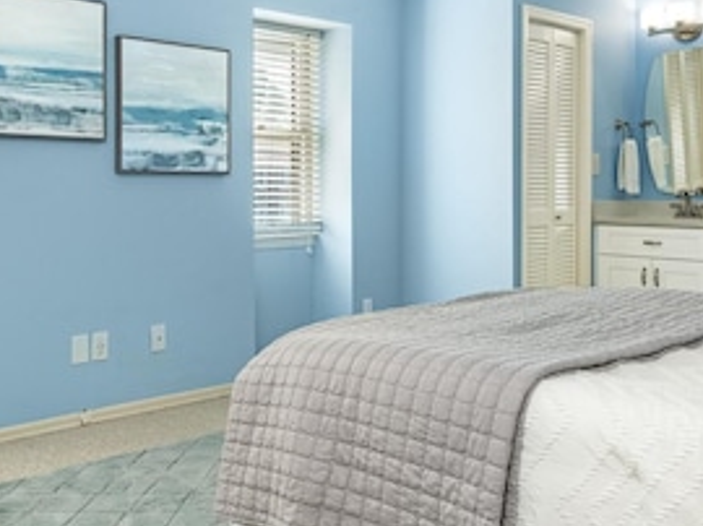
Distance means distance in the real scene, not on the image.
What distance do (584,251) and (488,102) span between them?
1.16 meters

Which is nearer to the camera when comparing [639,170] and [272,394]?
[272,394]

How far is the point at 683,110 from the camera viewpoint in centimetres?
528

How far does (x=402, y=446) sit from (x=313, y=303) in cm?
349

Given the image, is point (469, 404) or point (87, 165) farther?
point (87, 165)

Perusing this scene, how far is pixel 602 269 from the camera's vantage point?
530cm

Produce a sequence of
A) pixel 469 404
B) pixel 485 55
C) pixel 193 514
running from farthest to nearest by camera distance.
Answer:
pixel 485 55
pixel 193 514
pixel 469 404

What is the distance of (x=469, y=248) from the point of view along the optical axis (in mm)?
5042

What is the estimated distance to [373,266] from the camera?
529 cm

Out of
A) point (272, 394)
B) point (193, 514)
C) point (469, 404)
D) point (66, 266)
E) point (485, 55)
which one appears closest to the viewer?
point (469, 404)

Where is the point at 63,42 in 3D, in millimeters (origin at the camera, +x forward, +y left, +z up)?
(3958, 1272, 986)

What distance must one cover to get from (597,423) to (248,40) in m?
3.45

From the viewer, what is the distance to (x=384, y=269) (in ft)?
17.6

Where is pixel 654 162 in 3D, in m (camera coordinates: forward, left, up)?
(5.45, -1.94, 0.64)

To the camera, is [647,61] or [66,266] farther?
[647,61]

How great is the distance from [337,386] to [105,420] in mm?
2422

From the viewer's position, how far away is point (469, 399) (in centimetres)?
184

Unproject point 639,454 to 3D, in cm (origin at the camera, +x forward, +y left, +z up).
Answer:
(161, -53, -35)

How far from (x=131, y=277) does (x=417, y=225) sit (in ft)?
5.96

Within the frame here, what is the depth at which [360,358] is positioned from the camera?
2.08 m

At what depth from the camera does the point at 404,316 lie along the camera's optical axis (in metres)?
2.51

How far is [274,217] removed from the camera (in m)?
5.16

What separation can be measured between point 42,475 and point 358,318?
1618 millimetres
